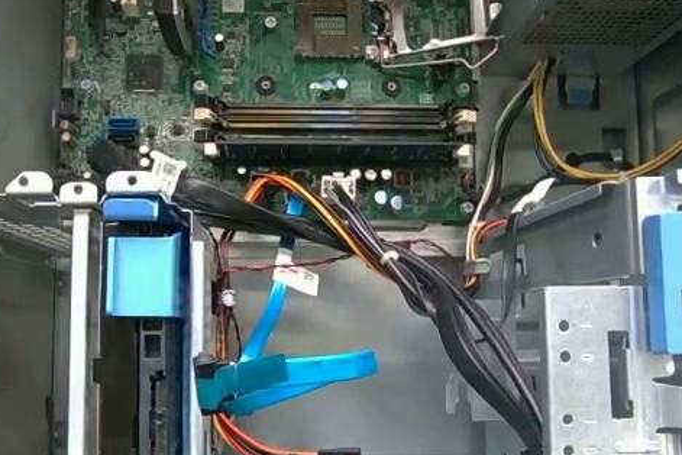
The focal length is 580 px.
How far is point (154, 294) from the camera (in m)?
0.187
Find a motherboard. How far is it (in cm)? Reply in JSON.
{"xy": [222, 51], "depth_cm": 33.9}
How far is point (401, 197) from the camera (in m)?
0.335
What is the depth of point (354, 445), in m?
0.343
